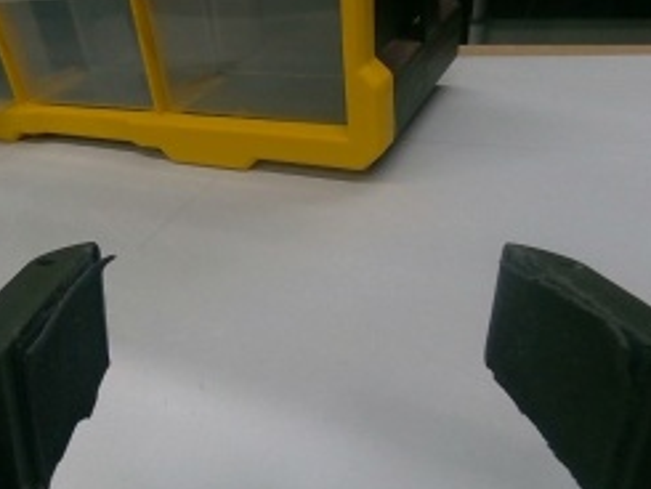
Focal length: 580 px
> Of point x=110, y=62 and point x=344, y=410, is the latter farther from the camera?
No.
> which of point x=445, y=232 and point x=27, y=115 does the camera see from farther away
point x=27, y=115
> what depth is point x=383, y=245 at
In centimeters, please. Number only.
24.7
> Report the depth value at point x=150, y=128. In centimeters, please. Number only.
32.6
> Distance of point x=370, y=248 relative to point x=383, y=245? In centimeters, please. Number only.
0.6
